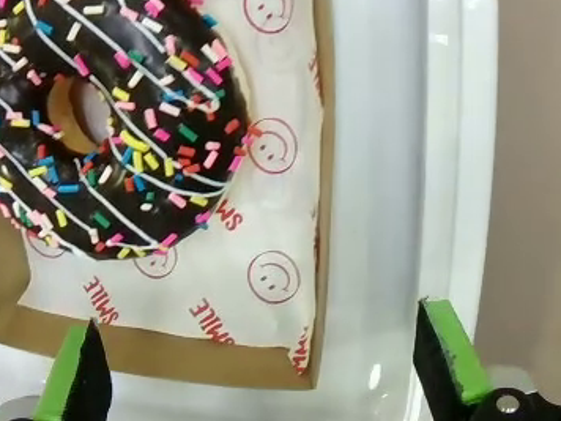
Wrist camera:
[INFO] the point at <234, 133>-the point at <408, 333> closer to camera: the point at <234, 133>
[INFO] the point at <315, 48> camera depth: 15.7 centimeters
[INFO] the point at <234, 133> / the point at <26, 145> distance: 6.2 centimeters
